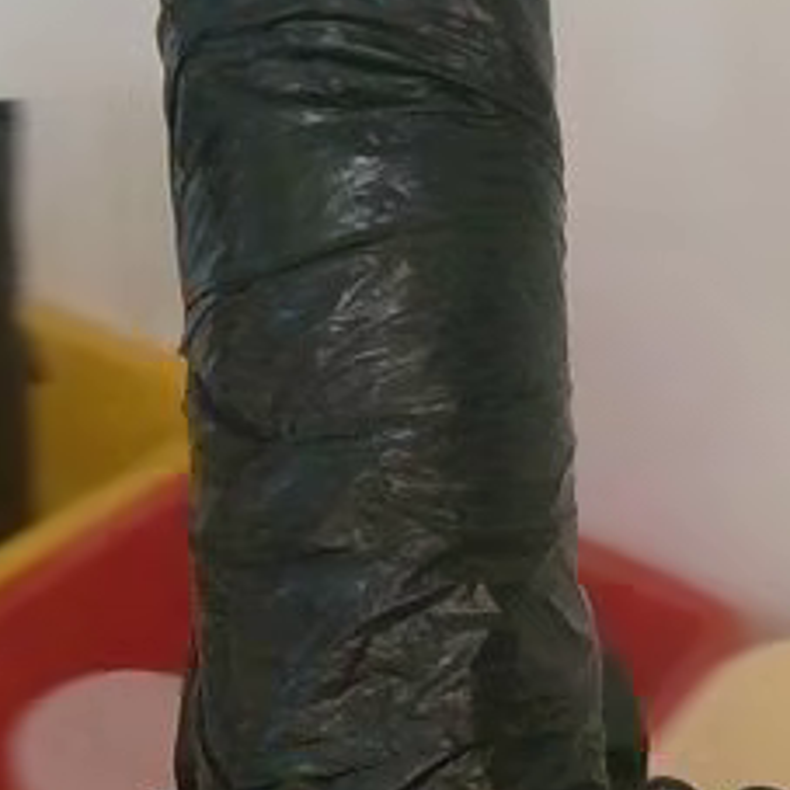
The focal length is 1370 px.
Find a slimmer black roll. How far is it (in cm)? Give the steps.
Pixel: (398, 680)
Endpoints: (190, 354), (565, 332)
Span in the image = √((565 − 190)² + (354 − 332)²) = 376 px
Physical span ≈ 3.8 cm
Depth = focal length × physical span ÷ span in the image = 1370 × 3.8 ÷ 376 = 13.8 cm
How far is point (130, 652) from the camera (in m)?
0.425
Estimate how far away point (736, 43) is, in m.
0.356
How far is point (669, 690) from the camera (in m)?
0.358
